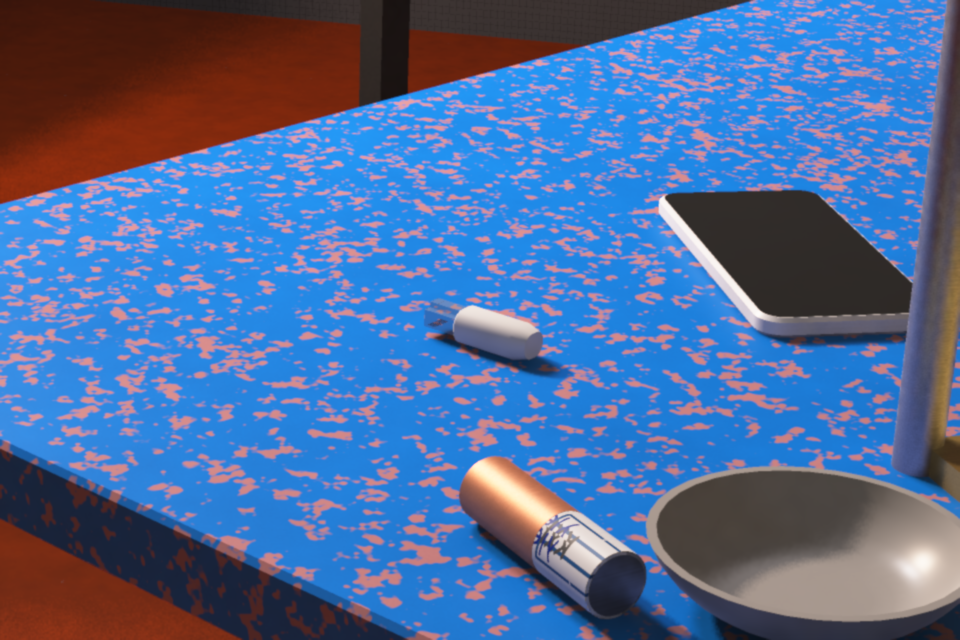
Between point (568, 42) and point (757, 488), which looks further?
point (568, 42)

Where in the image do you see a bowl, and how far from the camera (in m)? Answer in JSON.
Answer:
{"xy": [809, 552], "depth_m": 0.637}

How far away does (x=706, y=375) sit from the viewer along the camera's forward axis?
2.535 ft

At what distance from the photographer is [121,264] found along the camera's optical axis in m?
0.856

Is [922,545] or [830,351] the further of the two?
[830,351]

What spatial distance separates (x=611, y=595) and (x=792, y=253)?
308 millimetres

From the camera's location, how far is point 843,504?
2.116ft

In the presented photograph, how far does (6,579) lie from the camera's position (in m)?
2.088

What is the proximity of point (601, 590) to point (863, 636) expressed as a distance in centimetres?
7.4

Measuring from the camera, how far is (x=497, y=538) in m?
0.638

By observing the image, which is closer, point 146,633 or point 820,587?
point 820,587

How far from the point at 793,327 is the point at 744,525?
0.180m

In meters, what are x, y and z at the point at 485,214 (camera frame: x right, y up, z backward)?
(0.002, 0.046, -0.932)

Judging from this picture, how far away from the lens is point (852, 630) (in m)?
0.567

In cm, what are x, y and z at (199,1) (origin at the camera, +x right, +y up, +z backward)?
(-56.4, 64.1, -431.0)

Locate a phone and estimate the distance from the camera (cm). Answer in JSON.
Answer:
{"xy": [791, 262], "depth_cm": 86.5}

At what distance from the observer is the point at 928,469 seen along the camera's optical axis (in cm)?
69.9

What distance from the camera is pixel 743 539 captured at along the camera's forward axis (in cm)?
63.8

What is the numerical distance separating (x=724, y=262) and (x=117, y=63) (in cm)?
317.0
